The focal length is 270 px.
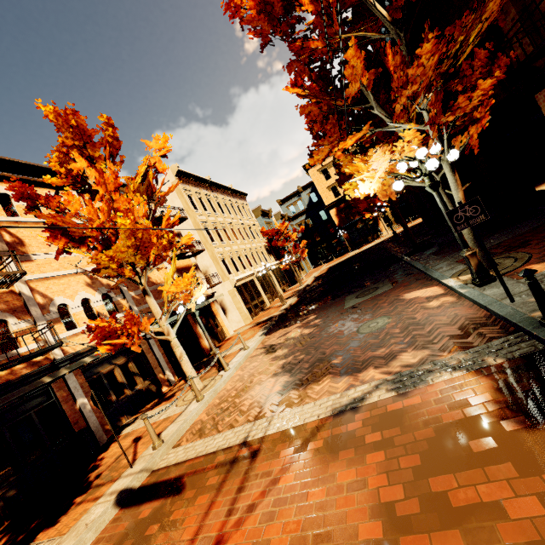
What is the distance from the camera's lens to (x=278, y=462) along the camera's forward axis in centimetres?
422

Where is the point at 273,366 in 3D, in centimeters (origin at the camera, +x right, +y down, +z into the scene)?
(4, 302, 876)

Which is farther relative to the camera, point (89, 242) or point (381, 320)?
point (89, 242)

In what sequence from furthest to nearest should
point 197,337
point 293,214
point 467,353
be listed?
point 293,214
point 197,337
point 467,353

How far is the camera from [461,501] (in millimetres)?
2475

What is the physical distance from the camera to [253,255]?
29.1m

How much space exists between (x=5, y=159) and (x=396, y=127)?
48.5 feet

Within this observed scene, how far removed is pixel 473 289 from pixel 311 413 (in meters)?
4.70

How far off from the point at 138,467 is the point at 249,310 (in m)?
16.2

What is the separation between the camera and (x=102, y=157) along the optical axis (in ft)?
31.5

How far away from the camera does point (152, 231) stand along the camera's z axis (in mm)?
8914

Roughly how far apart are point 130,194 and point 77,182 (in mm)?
2647

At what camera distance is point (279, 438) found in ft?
15.9

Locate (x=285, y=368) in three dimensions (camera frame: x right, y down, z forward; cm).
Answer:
(39, 283, 806)

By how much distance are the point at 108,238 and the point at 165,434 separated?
6.19 metres

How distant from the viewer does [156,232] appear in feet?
31.0

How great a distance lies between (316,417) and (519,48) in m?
11.1

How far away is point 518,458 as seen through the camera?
2.57 meters

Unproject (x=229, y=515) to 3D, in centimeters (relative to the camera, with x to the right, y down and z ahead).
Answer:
(-58, 331, 371)

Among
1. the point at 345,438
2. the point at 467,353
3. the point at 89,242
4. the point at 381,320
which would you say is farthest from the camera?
the point at 89,242

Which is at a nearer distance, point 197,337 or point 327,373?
point 327,373

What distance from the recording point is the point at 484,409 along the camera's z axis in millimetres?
3270

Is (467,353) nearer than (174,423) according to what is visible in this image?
Yes
